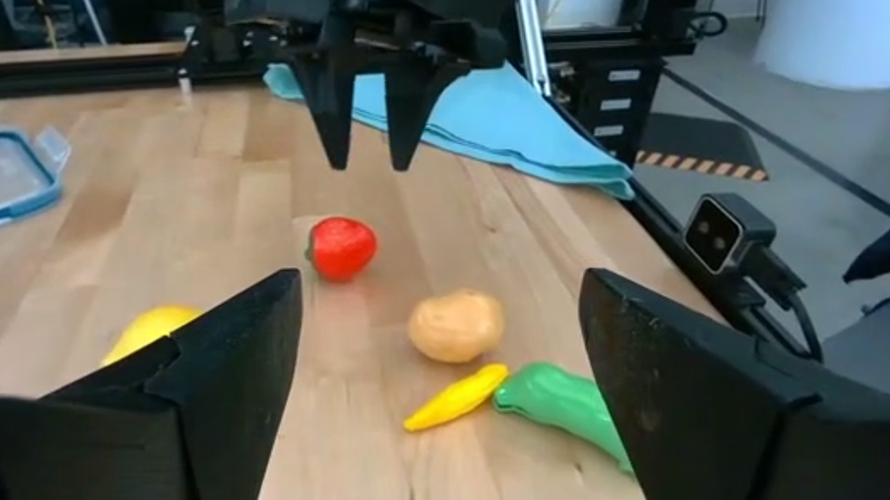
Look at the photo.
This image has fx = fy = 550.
If the green pepper near (572, 407) drifted to the right in the image and the berry near (339, 250) didn't move, would the two get closer horizontally? no
If the gripper moved sideways into the berry near (339, 250), which side of the gripper, right or left, would lead into the contact, as the camera sees it? left
